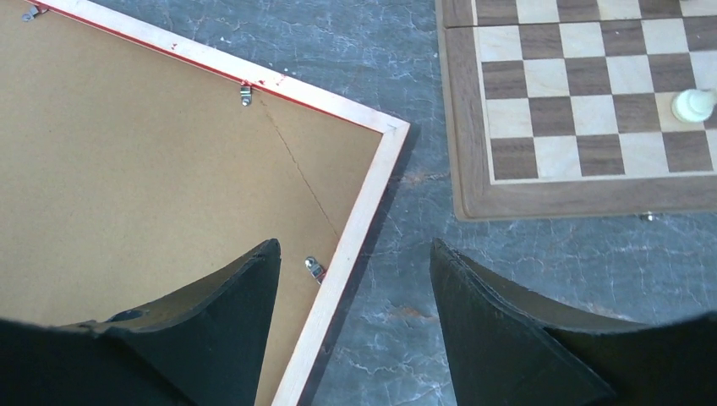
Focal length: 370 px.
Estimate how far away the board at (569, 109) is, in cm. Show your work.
Physical span ≈ 16.1 cm
Edges: (447, 110), (671, 109)
Span in the image = √((671 - 447)² + (110 - 109)²) = 224 px
Distance from the camera = focal length × physical span / span in the image = 370 × 16.1 / 224 = 26.6 cm
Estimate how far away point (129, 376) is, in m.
0.06
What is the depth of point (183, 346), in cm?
6.8
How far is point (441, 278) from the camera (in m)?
0.13
